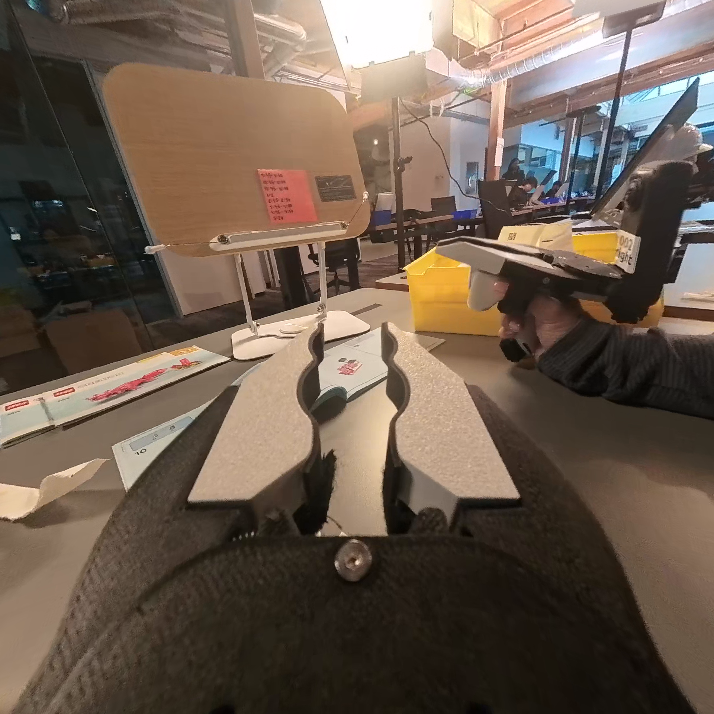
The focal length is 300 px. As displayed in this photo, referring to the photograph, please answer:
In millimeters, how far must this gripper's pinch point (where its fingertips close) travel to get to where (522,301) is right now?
202

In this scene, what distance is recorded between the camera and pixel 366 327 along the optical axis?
0.515 metres

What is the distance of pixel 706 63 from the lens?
13.090ft

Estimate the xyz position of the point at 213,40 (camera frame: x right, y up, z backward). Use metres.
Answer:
(-1.516, 3.335, -3.159)

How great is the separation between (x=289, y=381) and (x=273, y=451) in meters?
0.027

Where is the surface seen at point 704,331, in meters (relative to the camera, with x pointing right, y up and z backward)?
(0.440, 0.033, -0.379)

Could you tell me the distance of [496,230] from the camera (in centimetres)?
206.4

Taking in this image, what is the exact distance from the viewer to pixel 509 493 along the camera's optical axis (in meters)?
0.065

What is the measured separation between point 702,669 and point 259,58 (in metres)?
3.546

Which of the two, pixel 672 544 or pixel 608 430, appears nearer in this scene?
pixel 672 544

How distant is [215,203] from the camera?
41.2 centimetres

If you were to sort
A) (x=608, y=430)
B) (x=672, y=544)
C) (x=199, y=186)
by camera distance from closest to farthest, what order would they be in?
(x=672, y=544) < (x=608, y=430) < (x=199, y=186)

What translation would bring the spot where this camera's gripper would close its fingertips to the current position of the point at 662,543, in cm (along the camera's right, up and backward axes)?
(16.1, -11.3, -0.6)

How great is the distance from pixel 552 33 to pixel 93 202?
6.310m

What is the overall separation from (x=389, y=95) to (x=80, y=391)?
948 mm

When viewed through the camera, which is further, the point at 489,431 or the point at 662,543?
the point at 662,543

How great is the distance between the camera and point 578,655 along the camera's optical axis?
0.041 meters

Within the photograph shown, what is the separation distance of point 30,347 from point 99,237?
191.6 centimetres

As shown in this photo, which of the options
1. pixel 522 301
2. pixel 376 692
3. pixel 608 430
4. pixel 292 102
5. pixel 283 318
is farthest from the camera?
pixel 283 318

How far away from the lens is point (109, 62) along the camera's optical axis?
8.903 ft

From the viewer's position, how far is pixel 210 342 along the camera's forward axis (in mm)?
535

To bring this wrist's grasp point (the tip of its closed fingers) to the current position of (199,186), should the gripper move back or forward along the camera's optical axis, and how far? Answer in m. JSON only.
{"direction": "forward", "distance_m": 0.250}

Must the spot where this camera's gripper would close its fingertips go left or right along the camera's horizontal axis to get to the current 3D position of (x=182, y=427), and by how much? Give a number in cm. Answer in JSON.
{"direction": "left", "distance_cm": 17.3}

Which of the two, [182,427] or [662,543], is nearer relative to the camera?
[662,543]

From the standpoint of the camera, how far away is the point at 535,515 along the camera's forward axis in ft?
0.199

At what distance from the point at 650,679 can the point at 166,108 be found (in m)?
0.573

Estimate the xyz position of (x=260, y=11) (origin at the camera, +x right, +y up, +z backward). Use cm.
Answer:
(-82.9, 295.7, -256.3)
